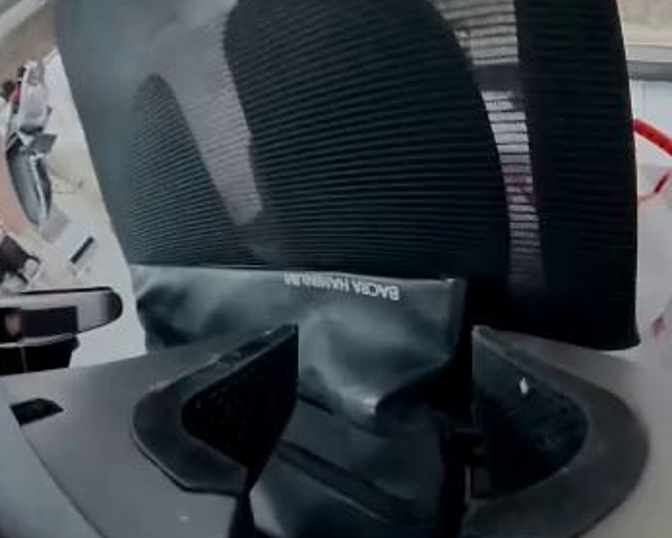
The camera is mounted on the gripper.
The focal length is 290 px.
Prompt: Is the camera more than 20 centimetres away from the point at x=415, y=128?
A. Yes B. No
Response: B

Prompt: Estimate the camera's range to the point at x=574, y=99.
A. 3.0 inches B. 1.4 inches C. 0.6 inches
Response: A

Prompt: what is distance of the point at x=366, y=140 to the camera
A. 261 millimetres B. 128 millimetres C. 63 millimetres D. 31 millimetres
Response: B

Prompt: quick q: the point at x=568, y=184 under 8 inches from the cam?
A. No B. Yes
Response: B

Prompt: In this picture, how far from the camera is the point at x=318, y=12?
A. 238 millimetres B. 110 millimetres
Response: B

